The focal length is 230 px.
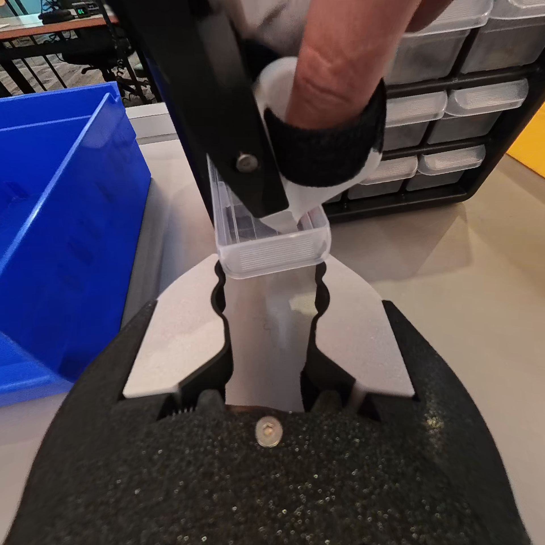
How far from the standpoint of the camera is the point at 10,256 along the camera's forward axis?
10.5 cm

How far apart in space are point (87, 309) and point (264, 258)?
0.13 meters

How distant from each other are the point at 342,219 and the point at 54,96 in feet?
1.09

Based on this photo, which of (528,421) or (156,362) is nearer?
(156,362)

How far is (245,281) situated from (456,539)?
0.608 feet

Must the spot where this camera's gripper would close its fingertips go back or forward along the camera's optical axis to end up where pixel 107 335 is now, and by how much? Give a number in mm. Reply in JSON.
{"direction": "forward", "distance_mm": 29}

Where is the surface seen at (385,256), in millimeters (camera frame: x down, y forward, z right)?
(-15, 214, 105)

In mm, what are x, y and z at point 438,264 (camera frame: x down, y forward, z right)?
(-7, 204, 148)

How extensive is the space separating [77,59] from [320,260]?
9.508ft

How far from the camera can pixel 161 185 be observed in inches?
12.21

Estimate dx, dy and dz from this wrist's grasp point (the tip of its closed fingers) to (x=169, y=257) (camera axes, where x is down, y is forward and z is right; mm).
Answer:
(-6, 91, -105)

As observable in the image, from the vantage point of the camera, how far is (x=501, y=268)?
0.20 meters

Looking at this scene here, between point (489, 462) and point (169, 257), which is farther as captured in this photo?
point (169, 257)

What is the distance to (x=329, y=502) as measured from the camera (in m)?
0.04

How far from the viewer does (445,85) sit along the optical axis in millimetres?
158

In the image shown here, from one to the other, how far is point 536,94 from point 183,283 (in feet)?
0.88

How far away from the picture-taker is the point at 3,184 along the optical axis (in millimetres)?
295

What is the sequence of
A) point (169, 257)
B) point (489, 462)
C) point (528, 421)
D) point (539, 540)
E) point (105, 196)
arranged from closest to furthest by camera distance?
1. point (489, 462)
2. point (539, 540)
3. point (528, 421)
4. point (105, 196)
5. point (169, 257)

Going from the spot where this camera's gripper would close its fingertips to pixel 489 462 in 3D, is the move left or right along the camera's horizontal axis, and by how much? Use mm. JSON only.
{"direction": "right", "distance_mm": 46}

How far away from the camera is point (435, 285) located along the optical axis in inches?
7.59

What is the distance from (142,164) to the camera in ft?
0.96

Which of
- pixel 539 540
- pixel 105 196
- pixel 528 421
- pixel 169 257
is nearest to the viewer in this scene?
pixel 539 540

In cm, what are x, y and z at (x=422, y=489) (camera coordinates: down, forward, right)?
(3.9, 4.1, 2.7)

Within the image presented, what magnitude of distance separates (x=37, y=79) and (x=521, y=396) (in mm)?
4039

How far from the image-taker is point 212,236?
0.25 m

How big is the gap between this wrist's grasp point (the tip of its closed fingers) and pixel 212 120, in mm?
95

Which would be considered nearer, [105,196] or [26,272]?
[26,272]
